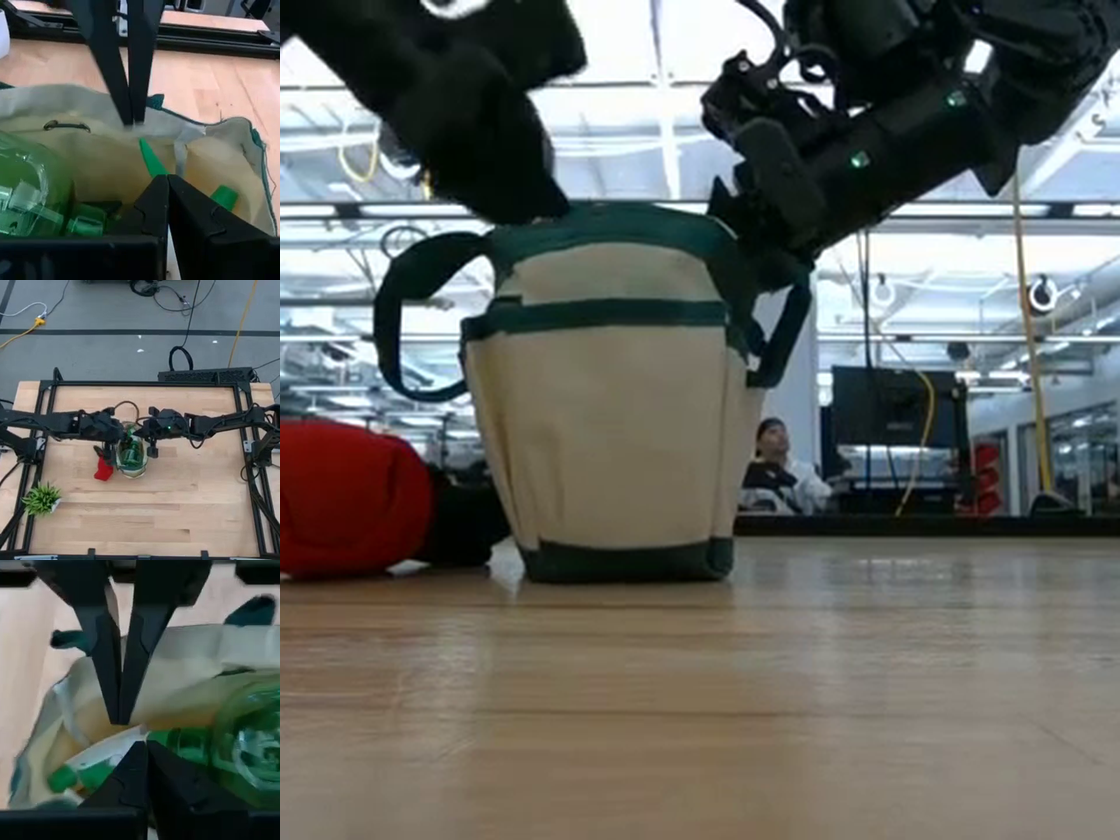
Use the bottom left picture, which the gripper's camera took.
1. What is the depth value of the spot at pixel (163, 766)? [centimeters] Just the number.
8.2
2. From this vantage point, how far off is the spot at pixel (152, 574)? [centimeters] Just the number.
10.9
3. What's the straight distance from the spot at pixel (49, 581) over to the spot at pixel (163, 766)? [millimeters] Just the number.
93
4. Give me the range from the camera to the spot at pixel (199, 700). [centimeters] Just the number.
16.5
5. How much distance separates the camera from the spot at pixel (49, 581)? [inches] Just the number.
4.5
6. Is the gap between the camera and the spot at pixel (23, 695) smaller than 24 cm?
No.
